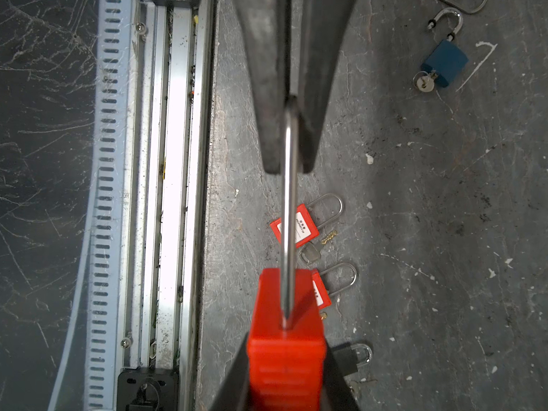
From the camera, which is not to the left of the other, the silver key at pixel [310, 254] or the blue padlock at pixel [444, 65]? the blue padlock
To look directly at the blue padlock at pixel [444, 65], should a person sharing the camera's viewpoint turn left or right? right
